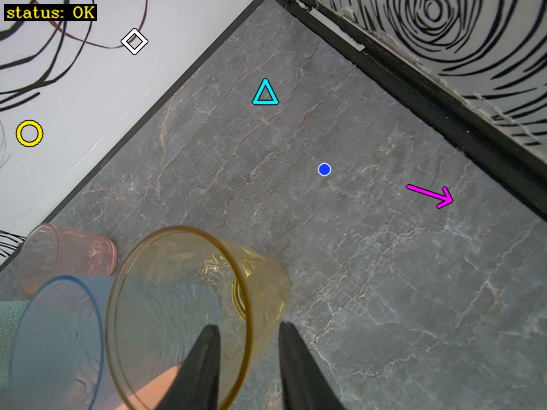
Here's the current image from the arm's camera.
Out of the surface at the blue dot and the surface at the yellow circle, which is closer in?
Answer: The surface at the blue dot.
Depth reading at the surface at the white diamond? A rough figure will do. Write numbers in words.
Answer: Twenty-eight centimetres.
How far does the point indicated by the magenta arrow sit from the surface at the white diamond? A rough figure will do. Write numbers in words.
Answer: Thirty-nine centimetres.
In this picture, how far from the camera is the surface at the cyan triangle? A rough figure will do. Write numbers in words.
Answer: Twenty-eight centimetres.
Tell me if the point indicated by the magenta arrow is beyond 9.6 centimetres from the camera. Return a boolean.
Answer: True
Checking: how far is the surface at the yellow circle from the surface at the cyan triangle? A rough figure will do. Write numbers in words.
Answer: Thirty-three centimetres.
